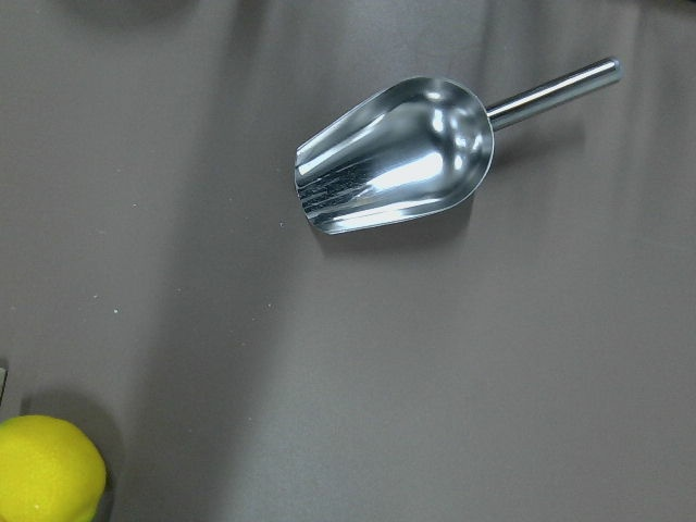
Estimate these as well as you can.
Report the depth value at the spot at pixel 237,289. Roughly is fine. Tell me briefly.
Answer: Its depth is about 15 inches.
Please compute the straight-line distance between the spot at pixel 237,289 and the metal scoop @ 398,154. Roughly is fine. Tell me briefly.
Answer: Around 6 inches, point to point.
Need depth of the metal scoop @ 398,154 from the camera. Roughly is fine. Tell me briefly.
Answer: I'd estimate 14 inches.
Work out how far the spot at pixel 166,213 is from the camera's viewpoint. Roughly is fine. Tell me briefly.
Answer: 15 inches from the camera.
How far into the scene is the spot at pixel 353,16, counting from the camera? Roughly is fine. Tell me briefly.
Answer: Around 16 inches.
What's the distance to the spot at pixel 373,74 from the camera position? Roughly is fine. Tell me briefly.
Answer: It's roughly 16 inches from the lens.
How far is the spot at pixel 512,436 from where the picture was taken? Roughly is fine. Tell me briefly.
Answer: 15 inches, roughly.
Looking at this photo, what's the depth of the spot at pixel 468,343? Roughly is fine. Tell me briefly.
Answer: It's roughly 15 inches from the lens.
